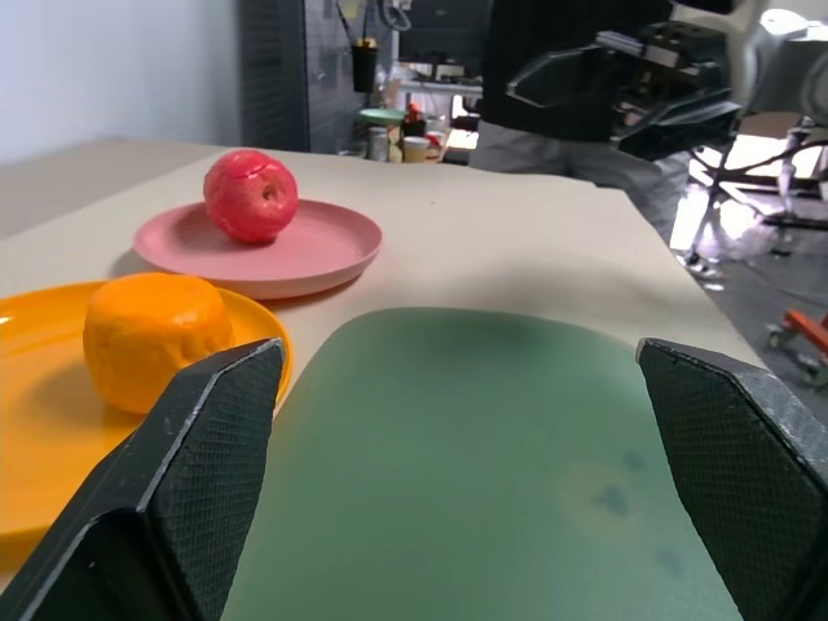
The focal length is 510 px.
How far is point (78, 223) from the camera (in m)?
0.469
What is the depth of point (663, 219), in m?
0.901
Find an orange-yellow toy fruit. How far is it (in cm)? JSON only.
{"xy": [153, 324], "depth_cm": 22.1}
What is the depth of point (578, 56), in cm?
29.1
